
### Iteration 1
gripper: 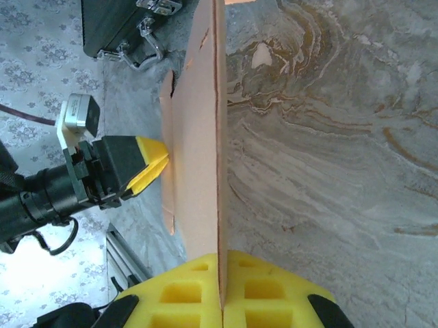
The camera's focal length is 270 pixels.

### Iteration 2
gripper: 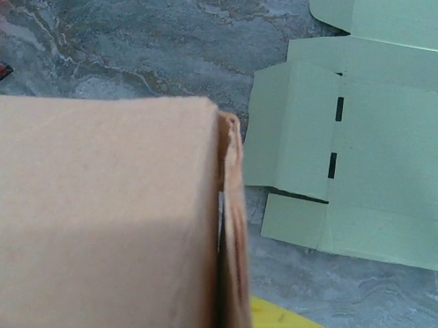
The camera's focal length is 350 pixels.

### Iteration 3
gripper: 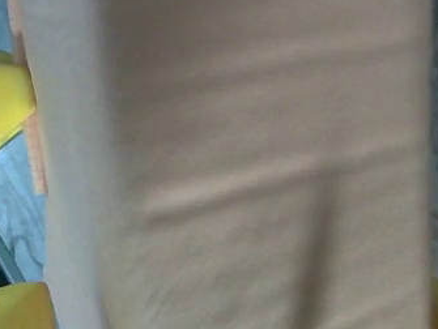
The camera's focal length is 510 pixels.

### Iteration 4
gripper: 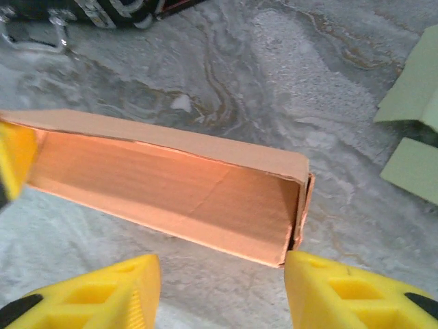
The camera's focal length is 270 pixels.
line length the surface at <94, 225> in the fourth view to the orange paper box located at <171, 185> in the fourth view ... 0.16 m.
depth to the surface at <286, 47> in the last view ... 0.25 m.
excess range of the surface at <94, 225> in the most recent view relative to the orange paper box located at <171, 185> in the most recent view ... 0.12 m.
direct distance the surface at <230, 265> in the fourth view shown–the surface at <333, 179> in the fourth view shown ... 0.11 m.
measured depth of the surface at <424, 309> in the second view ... 0.26 m.
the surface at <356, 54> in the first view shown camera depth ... 0.14 m.
